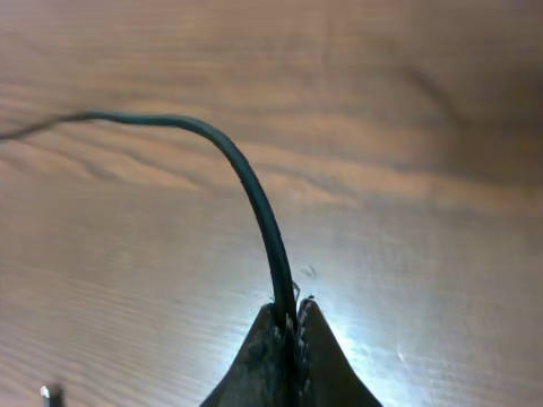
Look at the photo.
| depth to point 301,79 | 22.2 cm |
| point 407,65 vs point 191,195 closest | point 407,65 |
| true distance point 407,65 to point 379,234 | 9.6 cm |
